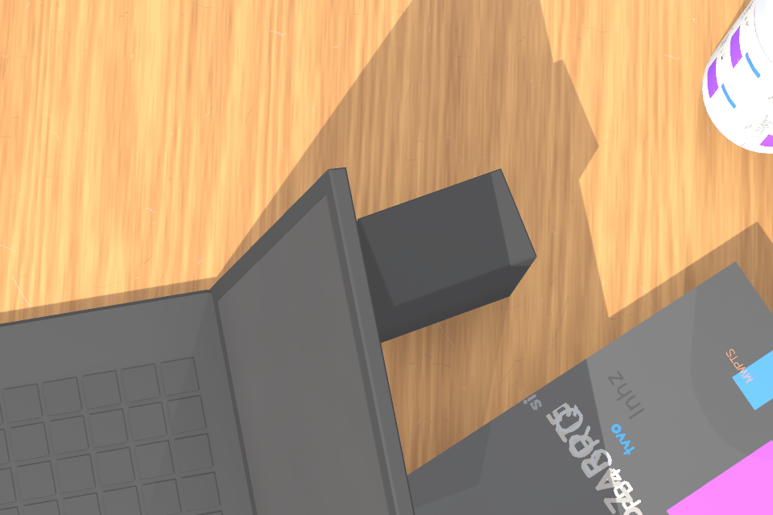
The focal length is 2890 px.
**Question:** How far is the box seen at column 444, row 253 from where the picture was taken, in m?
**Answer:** Somewhere near 1.35 m.

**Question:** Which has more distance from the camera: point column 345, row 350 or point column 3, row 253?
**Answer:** My answer is point column 3, row 253.

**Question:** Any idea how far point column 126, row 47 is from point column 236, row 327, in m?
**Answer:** Approximately 0.17 m.

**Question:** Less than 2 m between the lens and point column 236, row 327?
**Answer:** Yes

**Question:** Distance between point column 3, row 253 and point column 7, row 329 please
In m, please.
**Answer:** approx 0.04 m

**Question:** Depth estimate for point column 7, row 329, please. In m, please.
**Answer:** Approximately 1.39 m.

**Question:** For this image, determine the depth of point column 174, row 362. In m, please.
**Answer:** Point column 174, row 362 sits about 1.39 m away.

